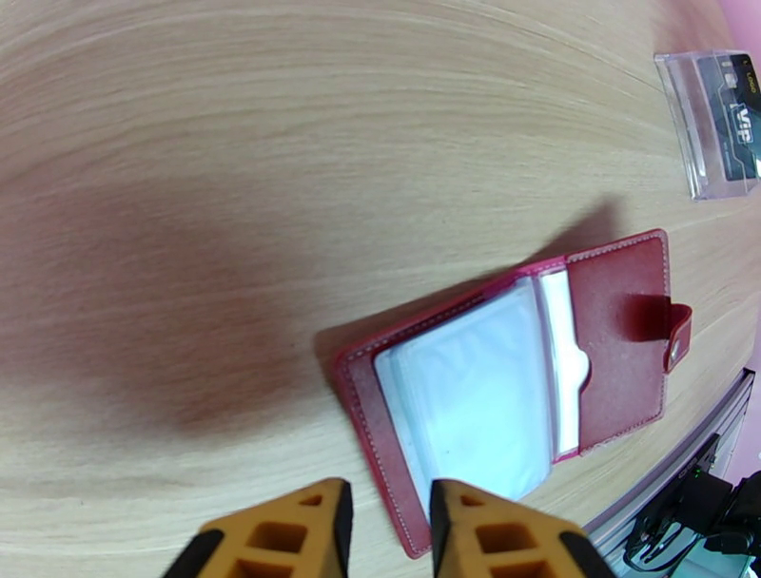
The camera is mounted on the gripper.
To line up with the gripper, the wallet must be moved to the left in this image.
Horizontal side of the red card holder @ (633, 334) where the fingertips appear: left
